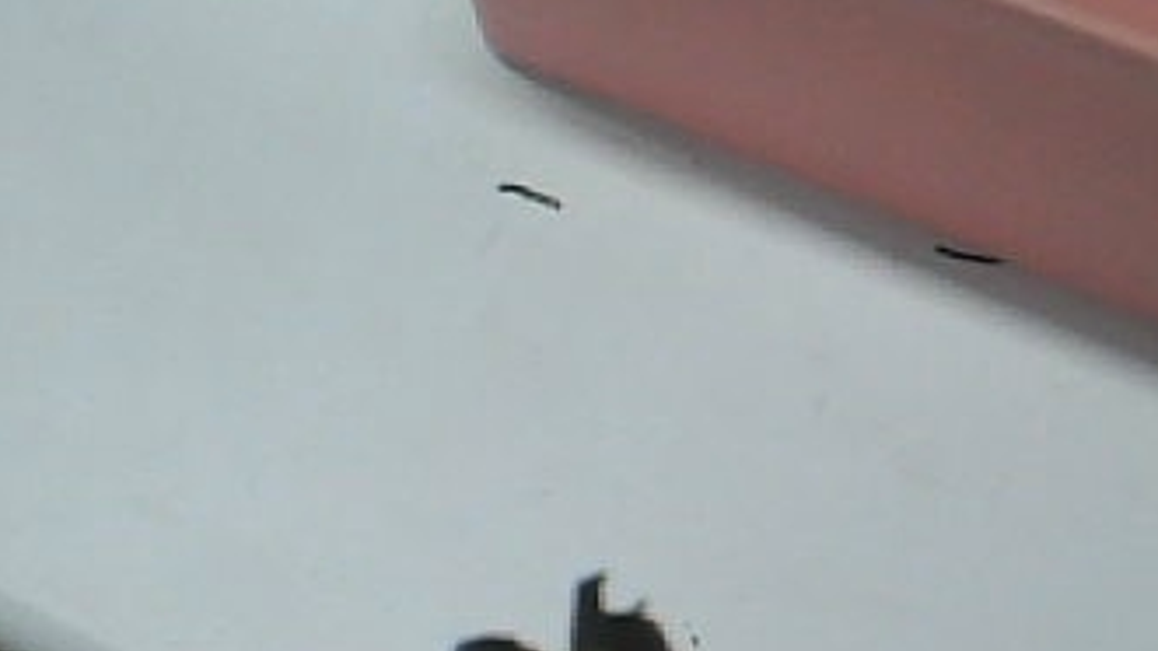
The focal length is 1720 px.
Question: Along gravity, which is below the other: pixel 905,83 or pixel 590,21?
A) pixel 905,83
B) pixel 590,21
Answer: B) pixel 590,21

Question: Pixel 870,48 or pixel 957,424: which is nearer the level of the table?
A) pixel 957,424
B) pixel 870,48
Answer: A) pixel 957,424

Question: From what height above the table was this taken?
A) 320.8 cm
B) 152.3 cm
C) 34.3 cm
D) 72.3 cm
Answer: C) 34.3 cm

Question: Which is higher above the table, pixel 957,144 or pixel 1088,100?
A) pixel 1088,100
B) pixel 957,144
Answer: A) pixel 1088,100

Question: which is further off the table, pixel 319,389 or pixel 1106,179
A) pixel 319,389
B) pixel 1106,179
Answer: B) pixel 1106,179

